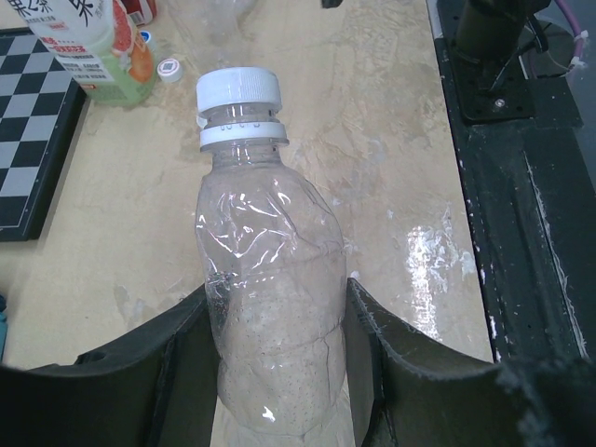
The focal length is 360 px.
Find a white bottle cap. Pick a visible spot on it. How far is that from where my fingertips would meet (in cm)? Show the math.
Where the fingertips would meet: at (283, 286), depth ≈ 14.8 cm
White bottle cap: at (170, 72), depth ≈ 44.4 cm
Ahead = object depth - fingertip depth = 44.4 - 14.8 = 29.6 cm
Right of the fingertips ≈ -15.6 cm
Down from the fingertips ≈ -21.4 cm
Straight-line distance = √(ahead² + right² + down²) = √(29.6² + (-15.6)² + (-21.4)²) = 39.7 cm
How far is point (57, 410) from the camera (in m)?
0.047
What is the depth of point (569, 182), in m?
0.332
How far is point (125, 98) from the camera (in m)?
0.426
